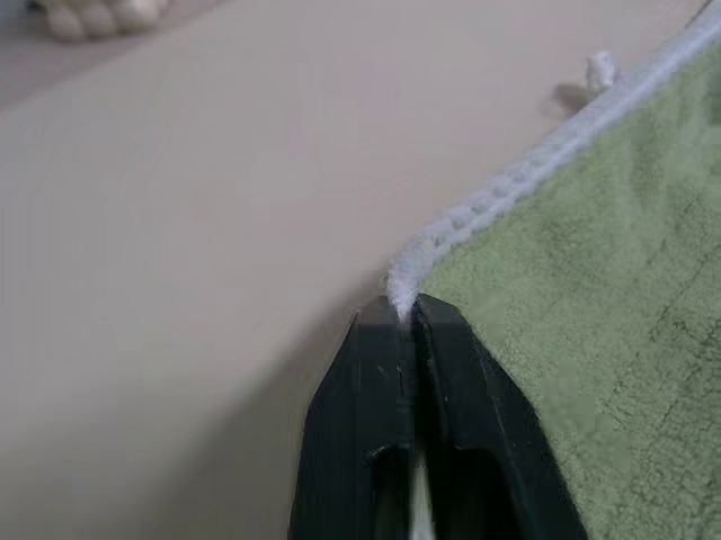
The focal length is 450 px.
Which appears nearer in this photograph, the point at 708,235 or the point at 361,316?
the point at 361,316

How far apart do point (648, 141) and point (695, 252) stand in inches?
1.62

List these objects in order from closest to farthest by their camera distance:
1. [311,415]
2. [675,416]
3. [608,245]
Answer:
[311,415]
[675,416]
[608,245]

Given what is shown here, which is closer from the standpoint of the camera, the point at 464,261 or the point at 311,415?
the point at 311,415

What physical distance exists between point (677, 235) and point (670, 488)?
7.3 centimetres

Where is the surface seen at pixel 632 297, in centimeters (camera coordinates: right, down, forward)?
(7.1, 0.7, 11.4)

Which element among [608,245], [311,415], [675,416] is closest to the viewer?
[311,415]

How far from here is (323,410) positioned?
63mm

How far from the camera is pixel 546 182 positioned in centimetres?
12.4

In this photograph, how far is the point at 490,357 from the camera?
0.071 m

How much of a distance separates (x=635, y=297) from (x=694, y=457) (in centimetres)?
4.1

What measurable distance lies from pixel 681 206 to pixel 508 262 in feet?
0.204

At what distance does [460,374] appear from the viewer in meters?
0.067

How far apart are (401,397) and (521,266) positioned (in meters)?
0.064

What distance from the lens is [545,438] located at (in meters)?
0.061

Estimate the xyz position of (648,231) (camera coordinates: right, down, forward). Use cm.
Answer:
(8.2, -1.2, 12.5)

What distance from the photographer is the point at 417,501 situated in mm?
65

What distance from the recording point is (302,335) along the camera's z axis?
0.140 meters

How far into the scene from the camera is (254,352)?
14.0cm

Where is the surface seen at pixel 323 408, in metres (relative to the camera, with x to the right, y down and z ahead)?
(-0.005, 0.020, 0.063)

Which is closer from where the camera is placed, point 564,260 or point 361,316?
point 361,316

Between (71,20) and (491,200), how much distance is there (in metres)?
0.396

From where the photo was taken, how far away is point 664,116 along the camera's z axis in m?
0.146
